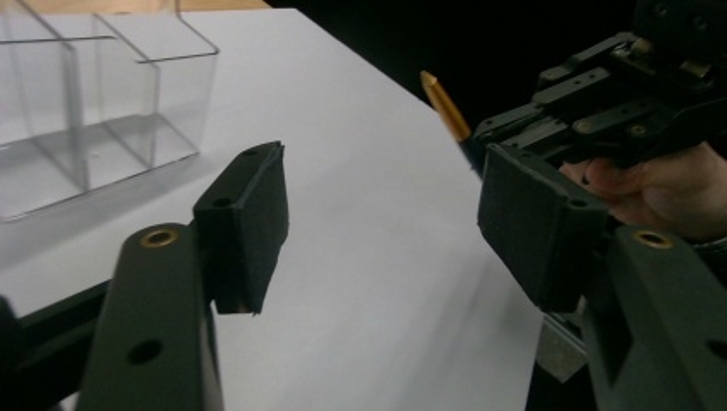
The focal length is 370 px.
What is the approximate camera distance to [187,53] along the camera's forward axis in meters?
0.243

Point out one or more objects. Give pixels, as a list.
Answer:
- clear organiser (129, 120)

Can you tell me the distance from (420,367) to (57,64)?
0.252m

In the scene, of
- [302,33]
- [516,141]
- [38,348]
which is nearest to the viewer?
[38,348]

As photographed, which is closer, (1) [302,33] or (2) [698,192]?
(2) [698,192]

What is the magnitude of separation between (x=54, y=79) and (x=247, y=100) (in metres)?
0.204

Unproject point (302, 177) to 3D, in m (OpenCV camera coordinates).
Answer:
(-0.052, -0.024, 0.319)

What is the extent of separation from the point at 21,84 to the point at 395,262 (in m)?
0.241

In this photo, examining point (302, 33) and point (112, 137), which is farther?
point (302, 33)

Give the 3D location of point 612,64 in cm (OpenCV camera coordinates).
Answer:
(13.5, -7.7, 19.9)

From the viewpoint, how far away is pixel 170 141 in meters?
0.252

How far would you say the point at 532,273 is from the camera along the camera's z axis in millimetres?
84

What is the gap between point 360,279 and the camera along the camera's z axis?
0.886 ft

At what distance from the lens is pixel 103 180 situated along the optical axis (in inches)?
9.01

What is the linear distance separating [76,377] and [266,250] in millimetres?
45

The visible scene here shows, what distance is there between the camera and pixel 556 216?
0.076 meters

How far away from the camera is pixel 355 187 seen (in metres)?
0.339

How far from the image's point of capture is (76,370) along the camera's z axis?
0.219 ft
